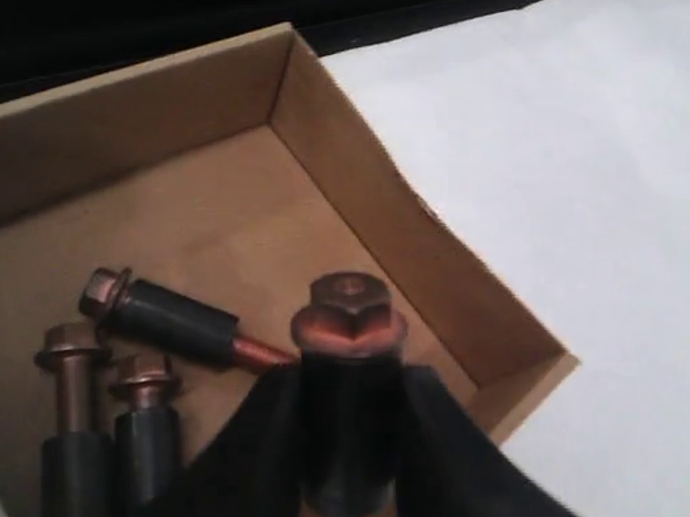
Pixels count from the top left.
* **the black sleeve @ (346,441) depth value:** 4.1 inches
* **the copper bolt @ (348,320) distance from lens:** 3.9 inches
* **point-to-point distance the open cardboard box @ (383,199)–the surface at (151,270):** 3.2 inches
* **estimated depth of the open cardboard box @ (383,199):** 8.9 inches
